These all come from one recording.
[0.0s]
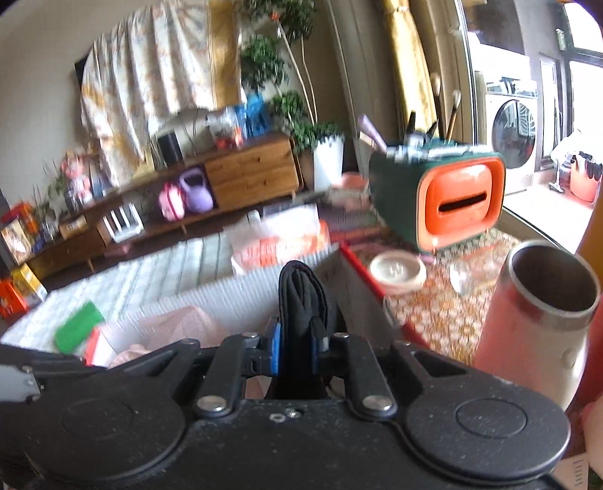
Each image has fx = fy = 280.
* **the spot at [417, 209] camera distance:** 309 millimetres.
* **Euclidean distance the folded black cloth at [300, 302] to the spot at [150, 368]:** 87 millimetres.
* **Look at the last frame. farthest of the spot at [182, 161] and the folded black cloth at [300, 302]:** The spot at [182, 161].
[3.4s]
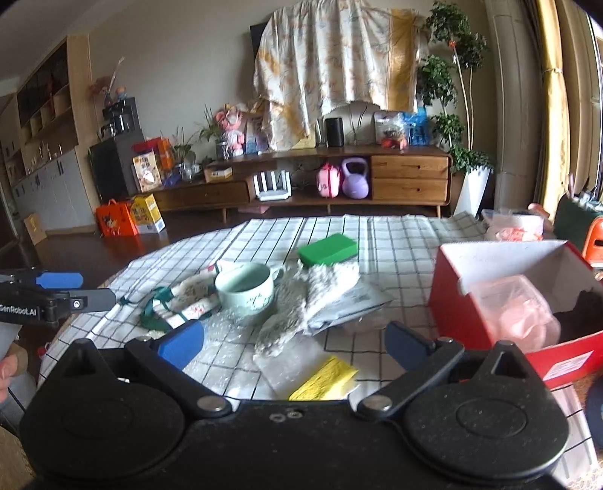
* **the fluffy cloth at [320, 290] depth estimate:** 353 millimetres.
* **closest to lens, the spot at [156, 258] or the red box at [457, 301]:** The red box at [457, 301].
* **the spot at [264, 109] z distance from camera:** 1724 millimetres.
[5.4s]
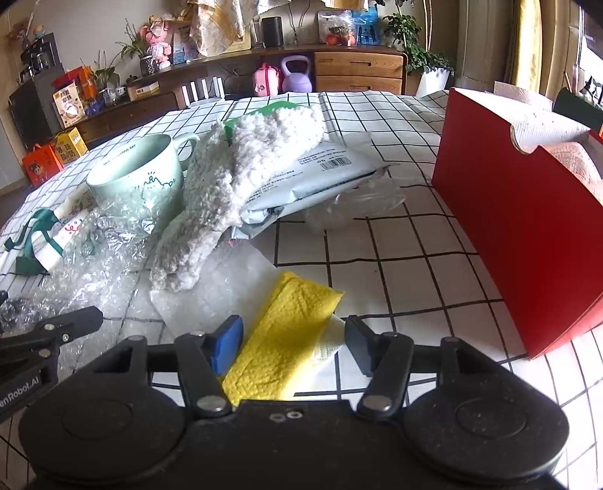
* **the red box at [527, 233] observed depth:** 131 millimetres.
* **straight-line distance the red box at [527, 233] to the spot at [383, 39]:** 1753 millimetres.
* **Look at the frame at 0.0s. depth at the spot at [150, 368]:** 79 millimetres.
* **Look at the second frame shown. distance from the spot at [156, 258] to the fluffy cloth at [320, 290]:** 483 millimetres.
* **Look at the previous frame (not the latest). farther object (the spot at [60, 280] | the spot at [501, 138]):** The spot at [501, 138].
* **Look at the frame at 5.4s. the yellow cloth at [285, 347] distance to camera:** 140 millimetres.
